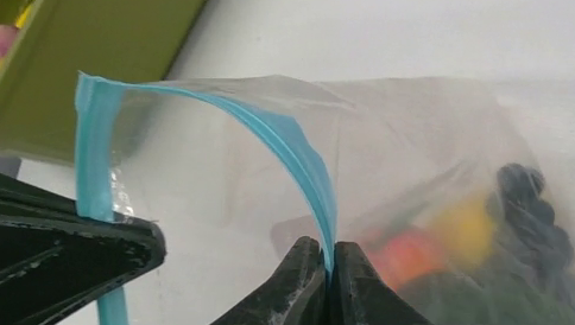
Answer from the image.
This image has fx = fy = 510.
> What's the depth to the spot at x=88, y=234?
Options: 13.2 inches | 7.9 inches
7.9 inches
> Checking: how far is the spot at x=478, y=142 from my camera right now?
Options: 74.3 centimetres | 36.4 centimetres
36.4 centimetres
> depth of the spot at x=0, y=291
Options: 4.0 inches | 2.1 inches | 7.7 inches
7.7 inches
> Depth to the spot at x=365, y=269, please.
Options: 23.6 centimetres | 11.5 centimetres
11.5 centimetres
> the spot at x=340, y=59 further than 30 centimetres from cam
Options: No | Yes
Yes
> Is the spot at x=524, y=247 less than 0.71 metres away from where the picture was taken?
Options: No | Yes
Yes
